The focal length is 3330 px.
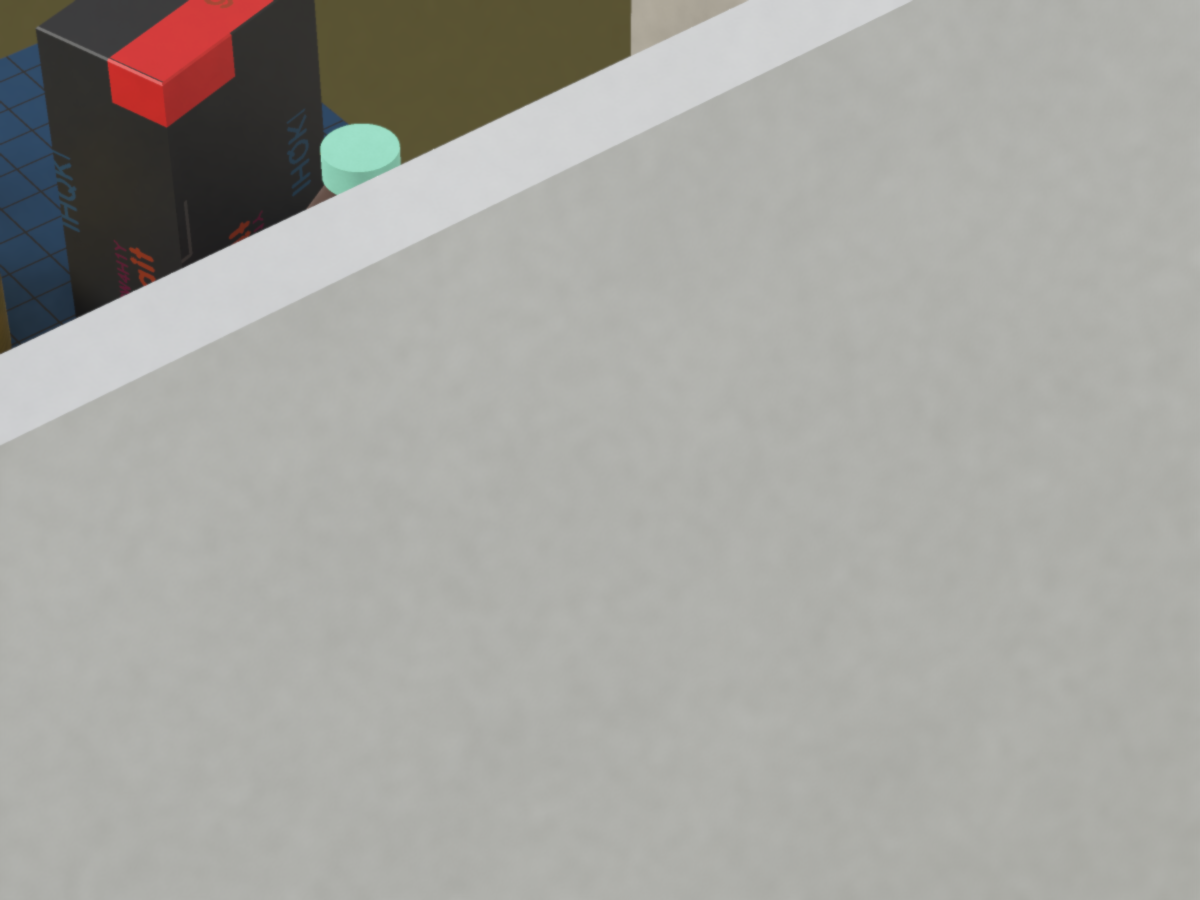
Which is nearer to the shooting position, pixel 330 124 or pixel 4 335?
pixel 4 335

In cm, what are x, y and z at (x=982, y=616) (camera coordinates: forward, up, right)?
(80.3, -4.0, 9.2)

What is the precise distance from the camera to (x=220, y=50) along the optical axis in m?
1.31

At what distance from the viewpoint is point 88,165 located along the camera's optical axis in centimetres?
135.0

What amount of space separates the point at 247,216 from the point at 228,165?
1.30 inches

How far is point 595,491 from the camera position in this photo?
2.208ft

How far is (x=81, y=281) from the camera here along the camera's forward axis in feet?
4.60

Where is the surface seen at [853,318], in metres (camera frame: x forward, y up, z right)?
(0.699, 0.028, 0.053)

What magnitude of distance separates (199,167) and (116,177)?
3.6 centimetres

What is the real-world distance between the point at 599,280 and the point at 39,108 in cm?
95.4

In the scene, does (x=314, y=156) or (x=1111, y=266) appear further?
(x=314, y=156)

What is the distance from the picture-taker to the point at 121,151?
1.33 metres

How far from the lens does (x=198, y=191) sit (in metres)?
1.34

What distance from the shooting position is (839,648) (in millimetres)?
768

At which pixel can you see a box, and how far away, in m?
(177, 131), 1.310 m

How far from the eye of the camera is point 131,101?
51.48 inches

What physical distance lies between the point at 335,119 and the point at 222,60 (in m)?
0.22

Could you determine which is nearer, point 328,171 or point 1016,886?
point 1016,886
